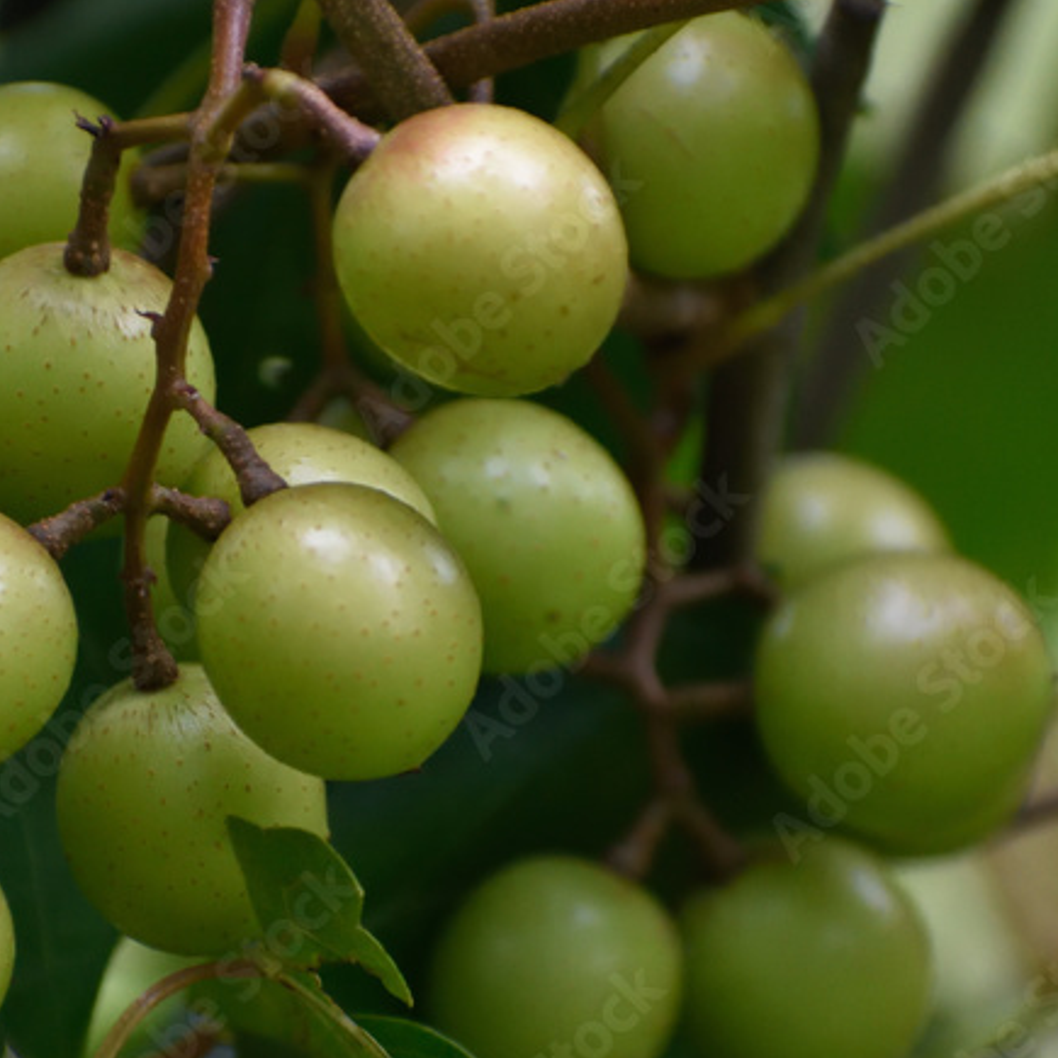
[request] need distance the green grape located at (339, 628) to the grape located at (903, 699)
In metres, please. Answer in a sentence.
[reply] distance from the green grape located at (339, 628) to the grape located at (903, 699) is roughly 0.075 metres
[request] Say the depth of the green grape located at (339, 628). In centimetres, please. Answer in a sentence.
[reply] The estimated depth of the green grape located at (339, 628) from the camera is 23.7 centimetres.
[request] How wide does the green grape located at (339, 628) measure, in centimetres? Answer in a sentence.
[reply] Measured across, the green grape located at (339, 628) comes to 2.1 centimetres.
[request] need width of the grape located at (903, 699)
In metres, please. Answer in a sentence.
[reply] From the image, the width of the grape located at (903, 699) is estimated at 0.026 metres.
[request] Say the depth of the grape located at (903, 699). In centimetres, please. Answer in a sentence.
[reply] The camera sees the grape located at (903, 699) at a depth of 29.4 centimetres.
